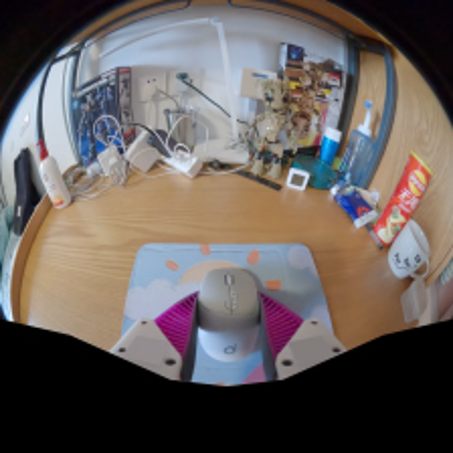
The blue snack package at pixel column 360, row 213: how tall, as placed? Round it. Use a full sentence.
In this pose, the height of the blue snack package at pixel column 360, row 213 is 3cm.
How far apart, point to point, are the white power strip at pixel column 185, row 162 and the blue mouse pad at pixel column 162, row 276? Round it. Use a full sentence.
The segment joining the white power strip at pixel column 185, row 162 and the blue mouse pad at pixel column 162, row 276 has a length of 24cm.
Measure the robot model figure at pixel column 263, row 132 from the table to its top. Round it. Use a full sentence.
The robot model figure at pixel column 263, row 132 stands 22cm high.
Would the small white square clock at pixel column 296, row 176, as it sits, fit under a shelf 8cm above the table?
yes
